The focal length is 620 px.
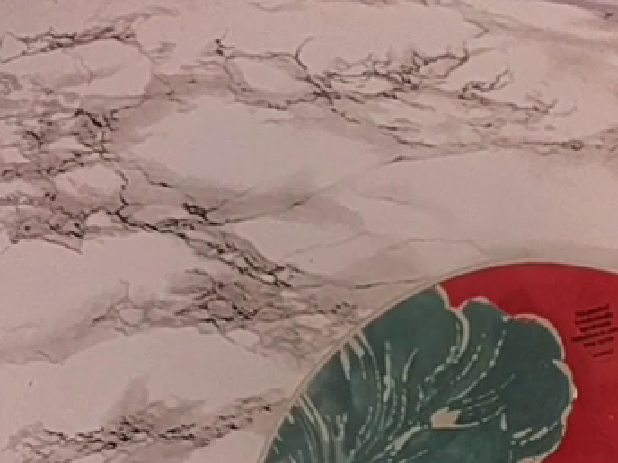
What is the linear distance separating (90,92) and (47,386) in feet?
0.599

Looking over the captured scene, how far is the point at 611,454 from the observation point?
19.6 centimetres

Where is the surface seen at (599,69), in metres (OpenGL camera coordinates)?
(0.159, 0.095, -0.313)

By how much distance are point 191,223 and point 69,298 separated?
69mm

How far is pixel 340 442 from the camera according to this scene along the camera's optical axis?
20.7 centimetres

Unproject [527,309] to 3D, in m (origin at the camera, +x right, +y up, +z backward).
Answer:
(0.082, -0.029, -0.222)

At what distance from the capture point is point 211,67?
349 mm

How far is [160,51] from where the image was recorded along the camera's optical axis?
1.199ft

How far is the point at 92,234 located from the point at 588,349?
0.232 m

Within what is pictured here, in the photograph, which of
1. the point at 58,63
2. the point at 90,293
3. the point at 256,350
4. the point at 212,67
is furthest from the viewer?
the point at 58,63

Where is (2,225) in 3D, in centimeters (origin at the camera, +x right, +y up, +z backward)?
(-16.7, 0.7, -31.1)

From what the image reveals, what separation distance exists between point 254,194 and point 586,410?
6.93 inches

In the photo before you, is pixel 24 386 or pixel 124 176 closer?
pixel 24 386

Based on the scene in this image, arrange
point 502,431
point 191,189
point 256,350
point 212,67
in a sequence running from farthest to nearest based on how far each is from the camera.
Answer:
point 212,67 → point 191,189 → point 256,350 → point 502,431

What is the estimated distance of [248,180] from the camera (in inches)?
11.79

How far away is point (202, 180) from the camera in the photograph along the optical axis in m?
0.303

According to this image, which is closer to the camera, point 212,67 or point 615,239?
point 615,239

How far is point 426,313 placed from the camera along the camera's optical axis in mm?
222

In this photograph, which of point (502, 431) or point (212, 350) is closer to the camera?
point (502, 431)

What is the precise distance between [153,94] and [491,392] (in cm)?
24.5

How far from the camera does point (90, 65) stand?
37.1cm

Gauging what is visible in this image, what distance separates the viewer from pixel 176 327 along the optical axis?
26.2 cm

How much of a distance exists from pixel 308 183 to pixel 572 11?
0.202m
